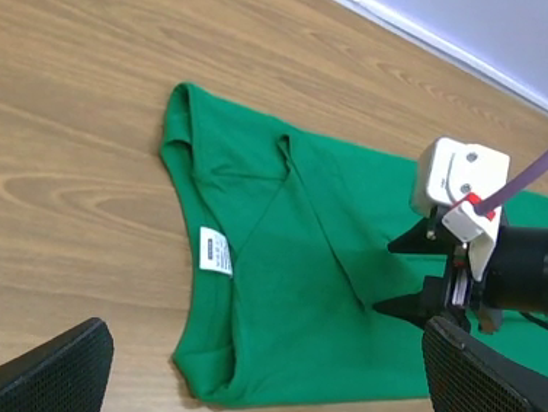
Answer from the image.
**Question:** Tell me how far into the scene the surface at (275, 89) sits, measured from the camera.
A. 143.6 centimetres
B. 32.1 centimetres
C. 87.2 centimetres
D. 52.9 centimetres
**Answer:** D

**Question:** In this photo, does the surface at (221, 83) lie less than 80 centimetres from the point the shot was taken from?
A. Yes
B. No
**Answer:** A

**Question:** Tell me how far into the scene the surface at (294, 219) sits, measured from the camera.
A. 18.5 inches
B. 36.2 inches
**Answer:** A

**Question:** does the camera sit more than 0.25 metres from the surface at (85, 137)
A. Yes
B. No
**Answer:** A

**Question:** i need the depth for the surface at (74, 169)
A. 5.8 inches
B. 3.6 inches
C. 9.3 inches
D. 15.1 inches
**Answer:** D

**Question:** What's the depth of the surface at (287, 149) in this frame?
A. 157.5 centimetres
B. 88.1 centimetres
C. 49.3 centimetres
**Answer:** C

